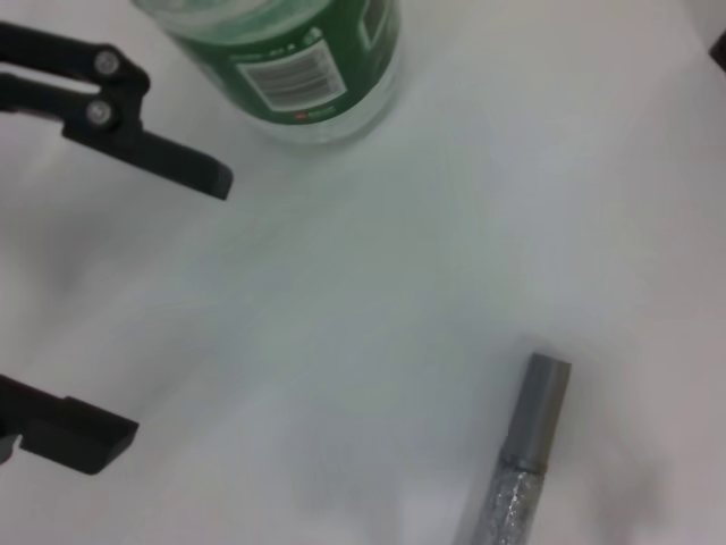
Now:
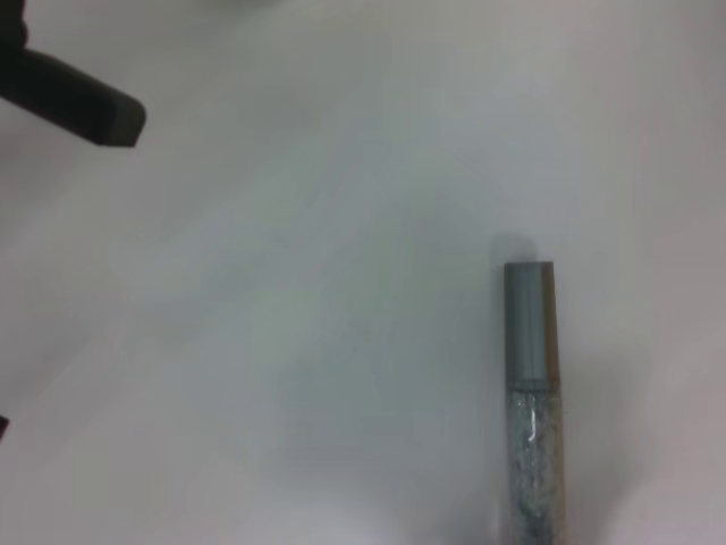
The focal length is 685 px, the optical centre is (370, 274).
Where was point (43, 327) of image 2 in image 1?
[145, 428]
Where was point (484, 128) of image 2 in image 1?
[527, 250]
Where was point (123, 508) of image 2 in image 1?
out of view
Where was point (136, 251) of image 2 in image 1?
[226, 360]
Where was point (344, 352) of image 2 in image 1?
[408, 450]
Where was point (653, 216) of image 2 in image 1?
[684, 326]
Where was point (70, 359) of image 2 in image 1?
[168, 456]
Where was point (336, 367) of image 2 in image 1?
[401, 463]
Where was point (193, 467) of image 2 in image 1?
out of view
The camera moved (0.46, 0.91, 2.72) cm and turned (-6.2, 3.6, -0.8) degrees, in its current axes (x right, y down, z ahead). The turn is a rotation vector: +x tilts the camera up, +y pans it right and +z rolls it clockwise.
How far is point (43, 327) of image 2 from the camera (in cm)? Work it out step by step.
Same point in image 1: (145, 428)
Lens distortion: small
Corrected for the turn = (145, 428) rotated by (6.2, -3.6, 0.8) degrees = (99, 351)
Shift in x = 99 - 43 = 56 px
Pixels from centre = 99 - 370 = -271 px
Depth = (focal length * move right - pixels from centre * move ahead) / shift = (685 * 0.46 - (-271) * 2.72) / 56 = (315.1 - (-737.12)) / 56 = 1052.22 / 56 = 18.8 cm
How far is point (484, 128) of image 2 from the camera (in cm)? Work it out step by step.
Same point in image 1: (527, 250)
Lens distortion: small
Corrected for the turn = (527, 250) rotated by (6.2, -3.6, 0.8) degrees = (484, 178)
Shift in y = 178 - 128 = 50 px
Pixels from centre = 178 - 274 = -96 px
Depth = (focal length * move down - pixels from centre * move ahead) / shift = (685 * 0.91 - (-96) * 2.72) / 50 = (623.35 - (-261.12)) / 50 = 884.47 / 50 = 17.7 cm
